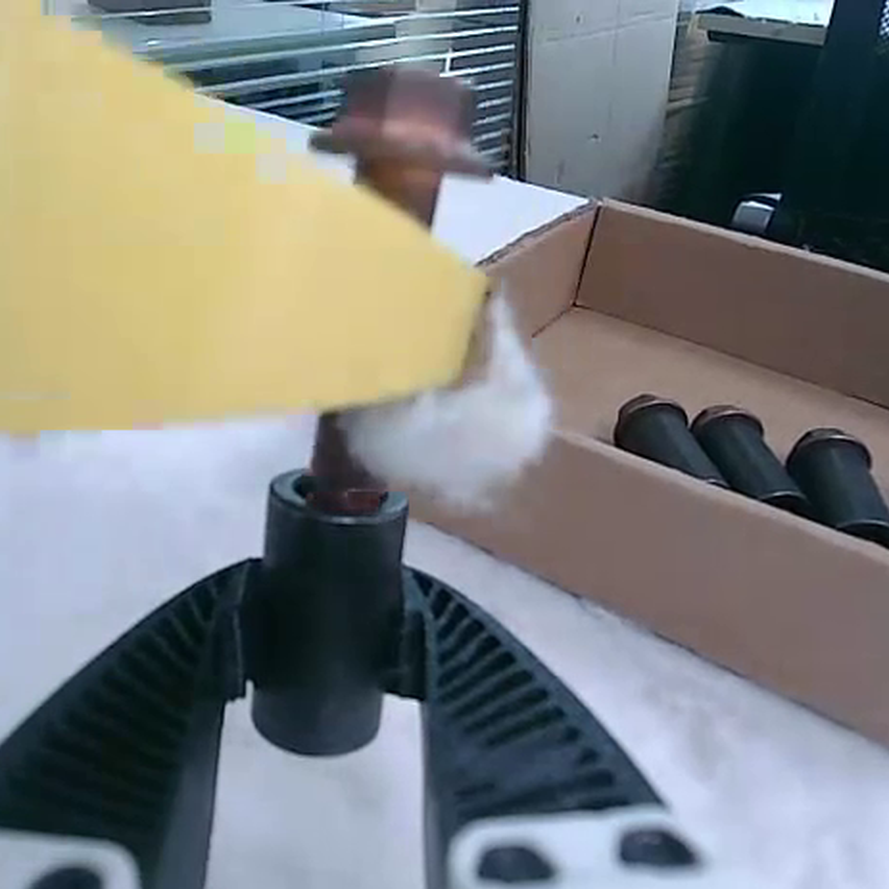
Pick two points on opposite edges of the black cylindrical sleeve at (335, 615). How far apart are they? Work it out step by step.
Physical size: about 2.1 cm
Opposite edges: (243, 605), (399, 622)
Apparent size = sqrt((399 - 243)^2 + (622 - 605)^2) = 157 px
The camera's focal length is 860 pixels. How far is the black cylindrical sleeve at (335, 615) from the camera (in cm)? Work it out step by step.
Distance from the camera = focal length * physical size / apparent size = 860 * 2.1 / 157 = 11.5 cm
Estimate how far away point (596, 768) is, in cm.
8.5
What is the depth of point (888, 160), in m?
0.609
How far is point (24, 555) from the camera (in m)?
0.209
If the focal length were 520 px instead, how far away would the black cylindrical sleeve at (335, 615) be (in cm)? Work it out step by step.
Distance from the camera = focal length * physical size / apparent size = 520 * 2.1 / 157 = 7.0 cm
